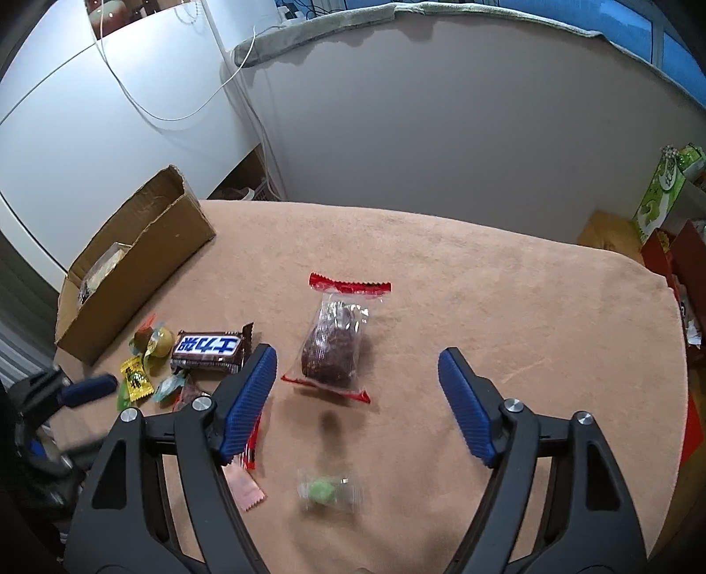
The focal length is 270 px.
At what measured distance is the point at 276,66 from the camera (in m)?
0.491

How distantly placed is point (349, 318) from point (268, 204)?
0.193 m

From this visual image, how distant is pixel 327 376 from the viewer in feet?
0.468

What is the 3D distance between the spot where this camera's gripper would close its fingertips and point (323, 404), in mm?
52

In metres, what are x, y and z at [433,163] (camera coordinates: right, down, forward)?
(0.187, -0.279, 0.591)

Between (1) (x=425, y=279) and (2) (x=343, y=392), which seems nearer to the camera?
(2) (x=343, y=392)

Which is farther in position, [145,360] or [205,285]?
[205,285]

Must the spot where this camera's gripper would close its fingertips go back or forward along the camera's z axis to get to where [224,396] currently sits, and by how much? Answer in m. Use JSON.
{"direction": "back", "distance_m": 0.053}

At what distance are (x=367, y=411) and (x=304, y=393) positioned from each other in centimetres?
4.2

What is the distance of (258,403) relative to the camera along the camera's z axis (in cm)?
9.0

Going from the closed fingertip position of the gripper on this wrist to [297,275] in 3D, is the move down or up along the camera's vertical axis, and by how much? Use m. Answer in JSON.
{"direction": "up", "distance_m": 0.041}

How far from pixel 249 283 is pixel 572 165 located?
0.672 metres

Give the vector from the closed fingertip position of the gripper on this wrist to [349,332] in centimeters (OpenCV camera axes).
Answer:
(-0.4, -0.8, 2.0)

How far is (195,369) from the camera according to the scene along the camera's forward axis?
17.4cm

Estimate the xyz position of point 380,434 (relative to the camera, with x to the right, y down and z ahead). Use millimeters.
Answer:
(15, 89, 139)

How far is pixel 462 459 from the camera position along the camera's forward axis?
4.72 inches

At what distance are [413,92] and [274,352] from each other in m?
0.574

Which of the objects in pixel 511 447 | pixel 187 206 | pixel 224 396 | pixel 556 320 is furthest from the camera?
pixel 187 206

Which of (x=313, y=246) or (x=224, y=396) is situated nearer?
(x=224, y=396)

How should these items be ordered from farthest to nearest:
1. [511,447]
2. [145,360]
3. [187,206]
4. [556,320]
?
1. [187,206]
2. [145,360]
3. [556,320]
4. [511,447]

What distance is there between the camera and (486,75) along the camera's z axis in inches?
14.55

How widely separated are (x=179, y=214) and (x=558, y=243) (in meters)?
0.353

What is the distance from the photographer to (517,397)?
0.431 feet

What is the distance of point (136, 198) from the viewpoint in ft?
0.978

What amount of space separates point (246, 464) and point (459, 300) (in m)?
0.180

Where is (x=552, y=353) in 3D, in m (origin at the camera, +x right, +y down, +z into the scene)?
(0.129, 0.048, 0.139)

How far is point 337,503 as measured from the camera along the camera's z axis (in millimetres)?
117
